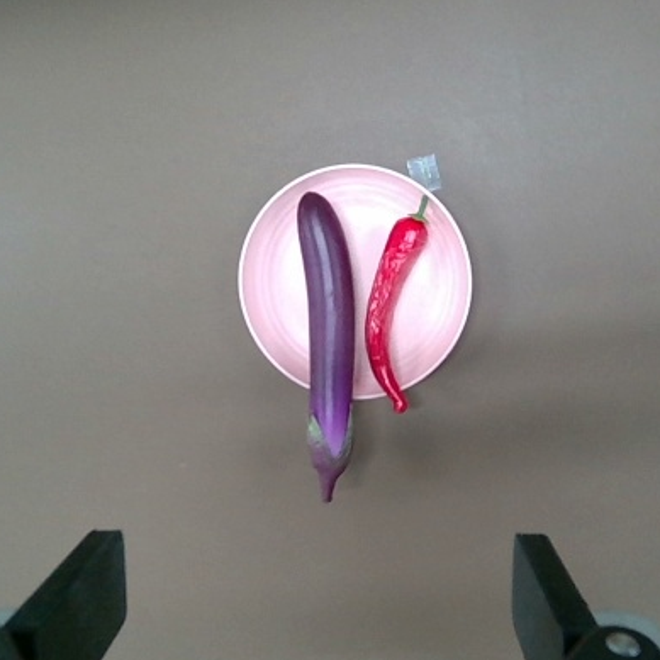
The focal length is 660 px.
Operator: is the eggplant thinner than 0.014 meters across
True or false?
Robot: False.
Operator: How long is it, the eggplant? In meters, please.
Robot: 0.232
Operator: What distance is the eggplant from the camera at? In meters, please.
Robot: 0.526
